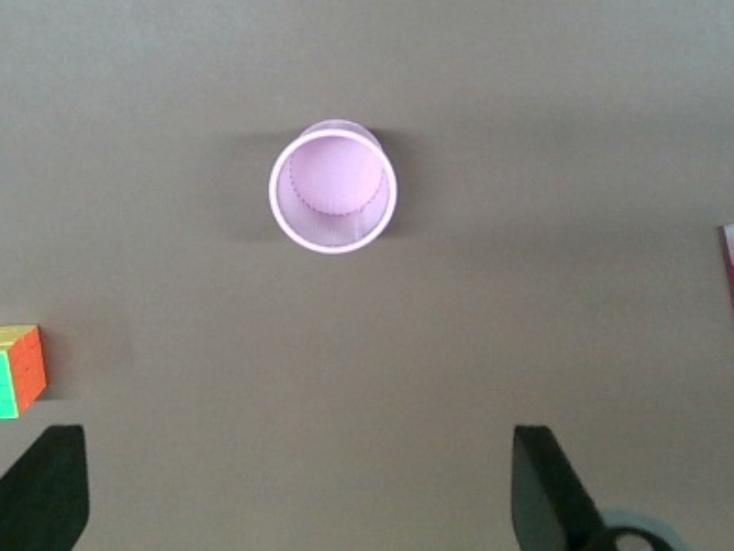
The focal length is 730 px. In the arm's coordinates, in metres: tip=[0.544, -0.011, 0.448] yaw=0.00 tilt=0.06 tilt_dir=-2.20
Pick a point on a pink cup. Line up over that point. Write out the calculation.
Pink cup: pixel (333, 185)
Spot straight below the gripper: (351, 201)
Offset right in the image ≈ -0.015 m
Offset up in the image ≈ 0.013 m
Image right, in the arm's axes = (cos(yaw), sin(yaw)) = (cos(0.00), sin(0.00)) = (1.000, 0.000)
Image up, in the arm's axes = (-sin(yaw), cos(yaw)) = (0.000, 1.000)
Move = offset right × image right + offset up × image up = -0.015 × (1.000, 0.000) + 0.013 × (0.000, 1.000) = (-0.015, 0.013) m
Goal = tip + move = (0.544, -0.011) + (-0.015, 0.013) = (0.529, 0.002) m
Length of the move = √((-0.015)² + 0.013²) = 0.01985 m
Lined up to begin with (within 0.02 m)? 0.01985 < 0.02, so yes
